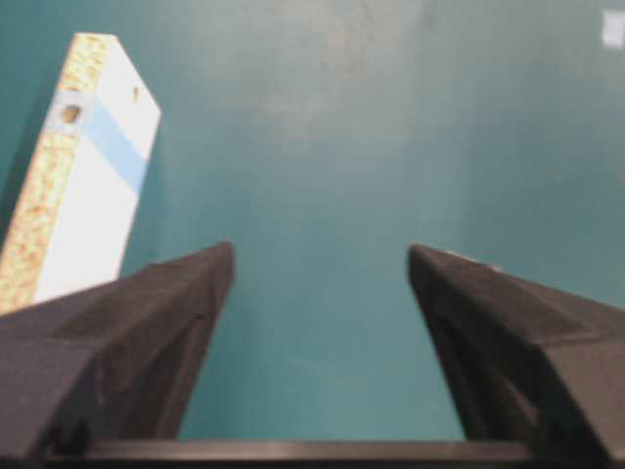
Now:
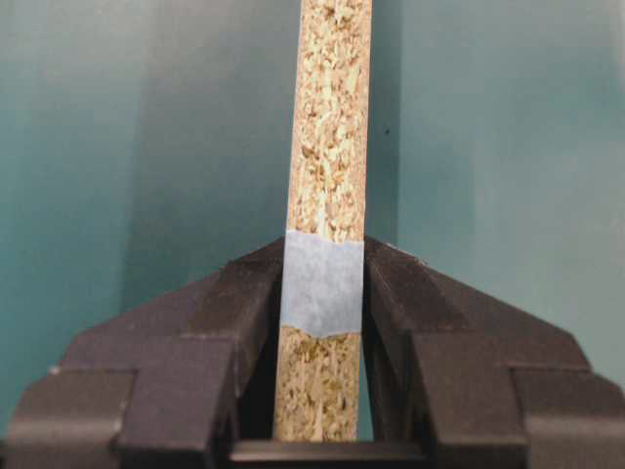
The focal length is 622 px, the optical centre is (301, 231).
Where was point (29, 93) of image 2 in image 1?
[403, 144]
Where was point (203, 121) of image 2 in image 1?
[531, 163]
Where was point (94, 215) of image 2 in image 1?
[457, 226]
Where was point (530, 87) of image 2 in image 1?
out of view
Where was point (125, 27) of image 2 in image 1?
[466, 100]
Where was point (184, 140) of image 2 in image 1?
[517, 176]
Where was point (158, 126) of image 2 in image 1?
[497, 166]
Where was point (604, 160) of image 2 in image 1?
out of view
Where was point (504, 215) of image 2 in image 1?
out of view
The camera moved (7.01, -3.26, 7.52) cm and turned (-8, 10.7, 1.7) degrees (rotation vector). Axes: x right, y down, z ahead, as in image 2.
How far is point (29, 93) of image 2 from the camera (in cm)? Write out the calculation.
Same point in image 1: (403, 144)
Lens distortion: small
With the camera's turn undone = (403, 144) rotated by (8, -10.7, -1.7) degrees = (283, 53)
Shift in x = 283 − 29 = 254 px
Pixels from centre = 283 − 301 = -18 px
Depth = (focal length × move right − pixels from centre × move ahead) ÷ shift = (622 × 7.01 − (-18) × 7.52) ÷ 254 = (4360.22 − (-135.36)) ÷ 254 = 4495.58 ÷ 254 = 17.7 cm
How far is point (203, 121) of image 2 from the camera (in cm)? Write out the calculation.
Same point in image 1: (531, 163)
Lens distortion: small
With the camera's turn undone = (531, 163) rotated by (8, -10.7, -1.7) degrees = (407, 74)
Shift in x = 407 − 203 = 204 px
Pixels from centre = 407 − 301 = 106 px
Depth = (focal length × move right − pixels from centre × move ahead) ÷ shift = (622 × 7.01 − 106 × 7.52) ÷ 204 = (4360.22 − 797.12) ÷ 204 = 3563.1 ÷ 204 = 17.5 cm
